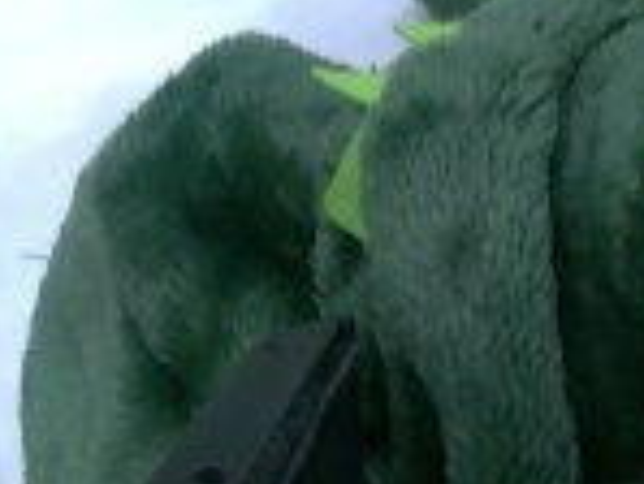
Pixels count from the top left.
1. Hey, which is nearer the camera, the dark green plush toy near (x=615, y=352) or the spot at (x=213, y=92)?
The dark green plush toy near (x=615, y=352) sits closer.
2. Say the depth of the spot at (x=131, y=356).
The camera is 15.5 centimetres from the spot at (x=131, y=356).
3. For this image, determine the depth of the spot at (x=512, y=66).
Depth: 9.4 centimetres.
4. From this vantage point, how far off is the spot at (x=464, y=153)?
Close to 9.0 centimetres.
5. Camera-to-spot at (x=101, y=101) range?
Roughly 21.3 centimetres from the viewpoint.
